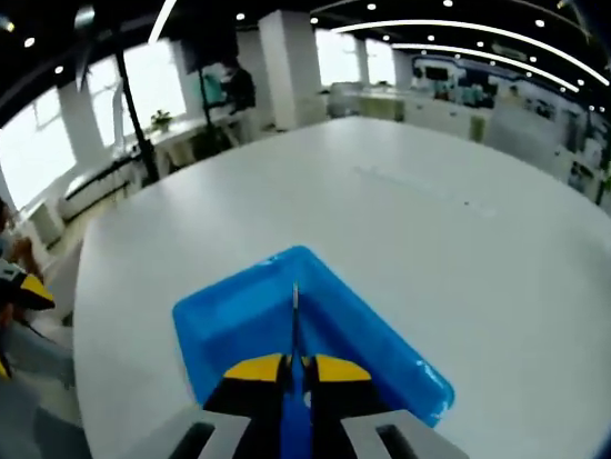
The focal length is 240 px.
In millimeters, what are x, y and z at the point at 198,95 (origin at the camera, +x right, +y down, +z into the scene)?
(-844, -1098, 1535)

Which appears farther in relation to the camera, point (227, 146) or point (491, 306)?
point (227, 146)

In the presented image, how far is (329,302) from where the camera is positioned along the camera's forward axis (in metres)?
0.183

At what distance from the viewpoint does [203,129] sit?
69.51 inches

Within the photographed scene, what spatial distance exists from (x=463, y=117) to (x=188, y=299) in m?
2.591

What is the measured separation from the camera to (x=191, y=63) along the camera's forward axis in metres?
1.325

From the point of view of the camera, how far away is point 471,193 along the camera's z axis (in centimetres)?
36.4

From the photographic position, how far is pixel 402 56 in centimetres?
428.0

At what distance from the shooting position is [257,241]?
1.000 ft

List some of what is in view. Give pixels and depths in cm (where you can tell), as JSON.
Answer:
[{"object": "tweezers", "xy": [296, 312]}, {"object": "container", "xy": [227, 319], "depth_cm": 18.6}]

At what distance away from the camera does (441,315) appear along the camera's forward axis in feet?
0.610

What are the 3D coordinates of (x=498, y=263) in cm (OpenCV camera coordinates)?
(24.3, 3.9, 22.1)

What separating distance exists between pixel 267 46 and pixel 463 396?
4471mm

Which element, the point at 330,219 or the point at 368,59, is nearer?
the point at 330,219

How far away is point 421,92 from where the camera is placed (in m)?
4.150

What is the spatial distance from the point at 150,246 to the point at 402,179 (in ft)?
1.526

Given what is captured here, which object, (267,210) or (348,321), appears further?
(267,210)

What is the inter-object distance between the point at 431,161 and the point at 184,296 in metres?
0.570
